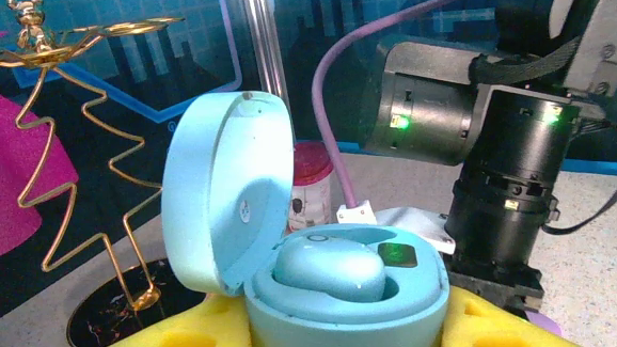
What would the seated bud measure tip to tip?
Probably 2.2 cm.
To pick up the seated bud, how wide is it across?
Just about 1.2 cm.
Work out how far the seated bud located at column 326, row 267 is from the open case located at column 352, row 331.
Just about 1.4 cm.
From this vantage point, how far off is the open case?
6.8 cm or so.
